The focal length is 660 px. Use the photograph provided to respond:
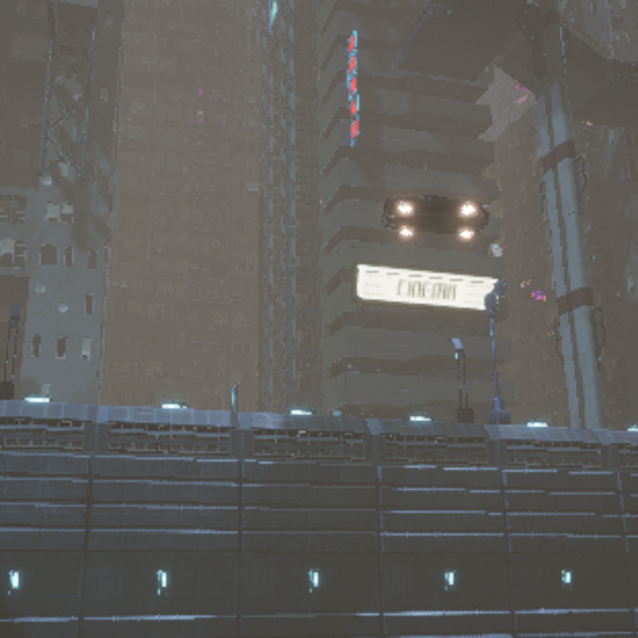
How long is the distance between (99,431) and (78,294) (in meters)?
17.3

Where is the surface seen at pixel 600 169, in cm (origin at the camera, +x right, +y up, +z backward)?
(2137, 1142, -5514)

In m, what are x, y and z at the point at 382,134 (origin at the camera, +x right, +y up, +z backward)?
(4.14, 12.86, -48.08)

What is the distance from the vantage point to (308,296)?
5104 centimetres

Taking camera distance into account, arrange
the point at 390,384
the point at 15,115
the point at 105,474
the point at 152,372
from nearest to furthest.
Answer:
the point at 105,474
the point at 390,384
the point at 15,115
the point at 152,372

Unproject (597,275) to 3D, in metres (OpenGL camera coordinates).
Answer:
(21.40, 3.15, -55.04)

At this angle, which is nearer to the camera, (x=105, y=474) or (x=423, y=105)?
(x=105, y=474)

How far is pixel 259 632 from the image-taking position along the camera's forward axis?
2485cm

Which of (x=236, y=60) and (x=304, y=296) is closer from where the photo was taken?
(x=304, y=296)

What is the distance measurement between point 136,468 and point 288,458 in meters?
6.45

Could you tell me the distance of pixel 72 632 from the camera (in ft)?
74.0

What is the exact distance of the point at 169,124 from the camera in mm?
73179

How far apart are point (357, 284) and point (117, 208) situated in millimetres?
36080

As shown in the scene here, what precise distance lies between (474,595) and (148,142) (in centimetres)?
5935

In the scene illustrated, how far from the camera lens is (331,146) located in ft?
159

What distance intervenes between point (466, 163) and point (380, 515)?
3127 centimetres

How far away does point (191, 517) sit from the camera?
25.2m

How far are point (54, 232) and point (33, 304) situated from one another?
5.00 meters

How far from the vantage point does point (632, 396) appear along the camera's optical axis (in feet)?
166

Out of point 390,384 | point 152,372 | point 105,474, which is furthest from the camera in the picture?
point 152,372

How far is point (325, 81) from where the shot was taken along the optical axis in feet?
168

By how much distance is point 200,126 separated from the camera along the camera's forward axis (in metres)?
73.2

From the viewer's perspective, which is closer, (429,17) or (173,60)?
(429,17)
